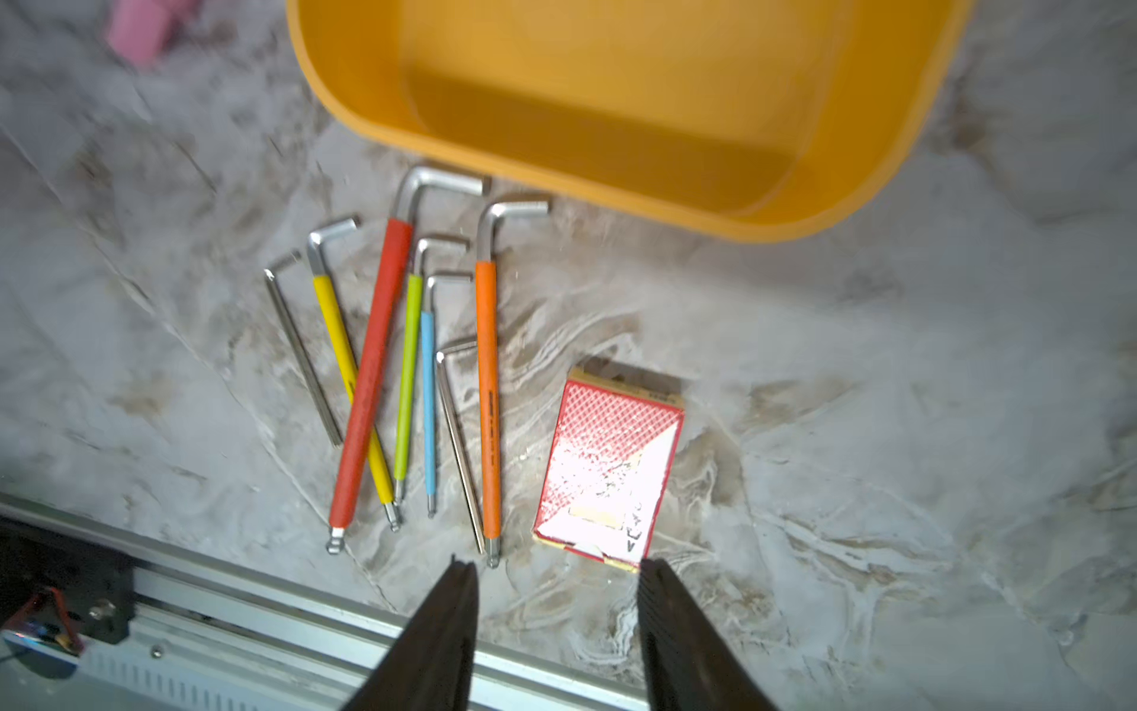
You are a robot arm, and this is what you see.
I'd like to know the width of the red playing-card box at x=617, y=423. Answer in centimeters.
roughly 6.4 centimeters
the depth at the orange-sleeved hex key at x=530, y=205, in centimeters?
roughly 22.2 centimeters
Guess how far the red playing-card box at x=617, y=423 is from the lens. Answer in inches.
roughly 8.4 inches
